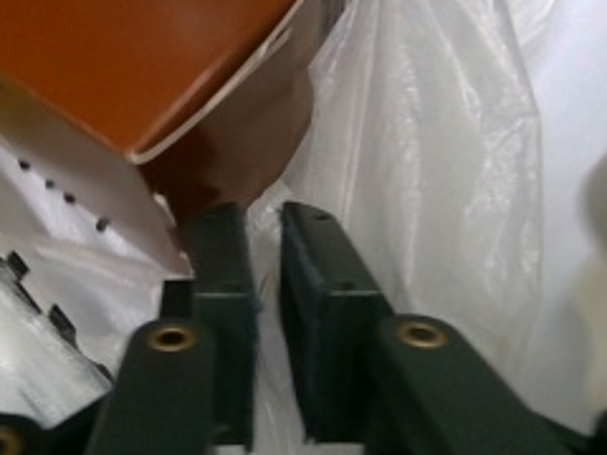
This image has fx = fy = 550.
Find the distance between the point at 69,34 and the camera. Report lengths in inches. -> 2.7 inches
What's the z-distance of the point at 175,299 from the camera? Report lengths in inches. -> 3.1 inches
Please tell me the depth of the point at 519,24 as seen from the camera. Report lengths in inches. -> 6.2 inches
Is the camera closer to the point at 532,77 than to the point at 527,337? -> No
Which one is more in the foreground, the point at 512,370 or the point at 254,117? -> The point at 254,117
